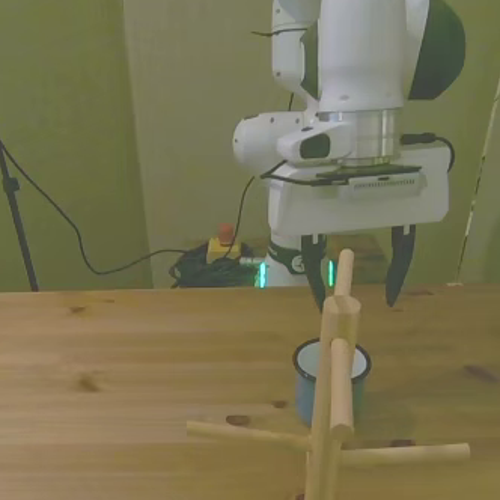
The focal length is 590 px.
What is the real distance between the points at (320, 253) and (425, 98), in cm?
21.8
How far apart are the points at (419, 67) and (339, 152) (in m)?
0.15
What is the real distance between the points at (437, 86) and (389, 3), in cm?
13.8
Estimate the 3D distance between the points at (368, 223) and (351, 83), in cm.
14.5
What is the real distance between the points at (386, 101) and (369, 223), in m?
0.12
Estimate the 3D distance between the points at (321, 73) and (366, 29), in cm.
5.8
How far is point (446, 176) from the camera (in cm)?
63.1
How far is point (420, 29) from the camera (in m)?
0.62
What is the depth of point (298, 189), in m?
0.62
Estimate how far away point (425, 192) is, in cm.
63.4
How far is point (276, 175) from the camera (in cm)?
62.2
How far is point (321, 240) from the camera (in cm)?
64.7
